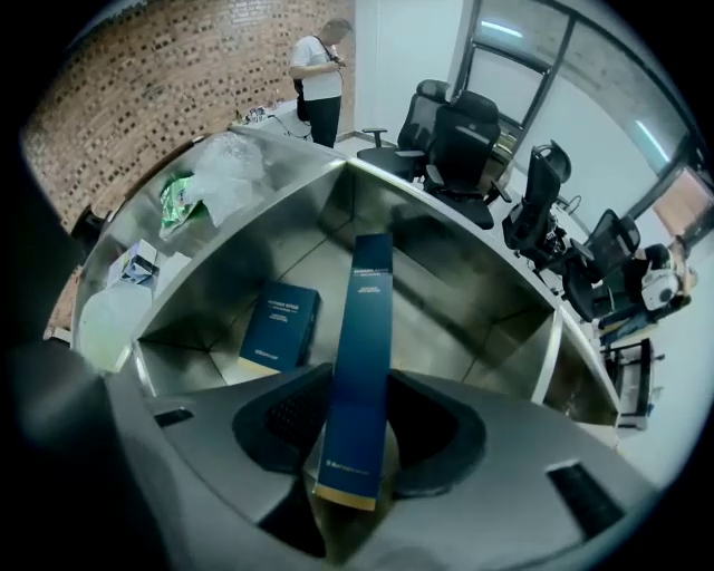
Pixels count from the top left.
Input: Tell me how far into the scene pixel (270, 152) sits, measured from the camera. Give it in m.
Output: 0.184
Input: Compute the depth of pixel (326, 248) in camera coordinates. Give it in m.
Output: 0.177
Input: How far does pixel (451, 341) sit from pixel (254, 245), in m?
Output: 0.187
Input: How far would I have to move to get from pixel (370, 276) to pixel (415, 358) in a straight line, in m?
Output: 0.085
